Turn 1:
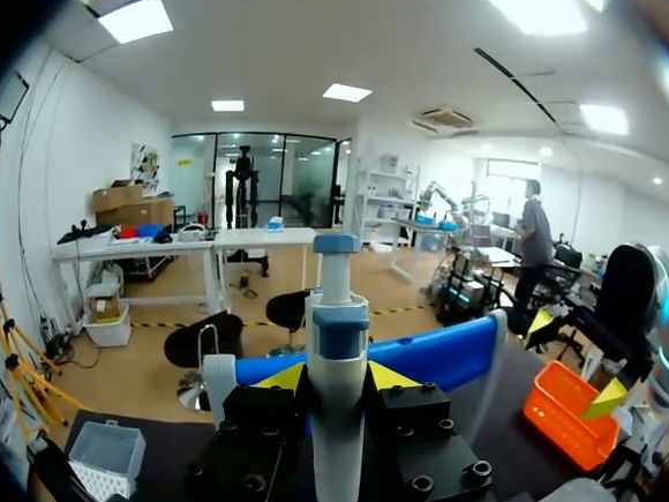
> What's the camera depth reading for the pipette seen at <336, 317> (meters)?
0.09 meters
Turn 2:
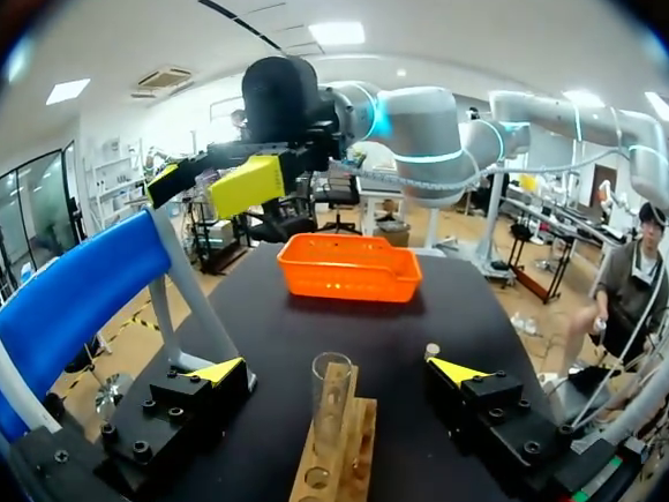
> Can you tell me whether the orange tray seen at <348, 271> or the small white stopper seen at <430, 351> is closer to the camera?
The small white stopper
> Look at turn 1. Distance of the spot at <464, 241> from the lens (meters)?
2.50 meters
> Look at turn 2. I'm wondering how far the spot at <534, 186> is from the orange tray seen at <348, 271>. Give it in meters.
4.42 meters
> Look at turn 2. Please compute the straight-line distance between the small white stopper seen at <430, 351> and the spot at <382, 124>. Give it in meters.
0.35 meters
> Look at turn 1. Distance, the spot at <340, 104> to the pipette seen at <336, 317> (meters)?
4.47 meters
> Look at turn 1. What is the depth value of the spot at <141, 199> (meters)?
2.72 meters
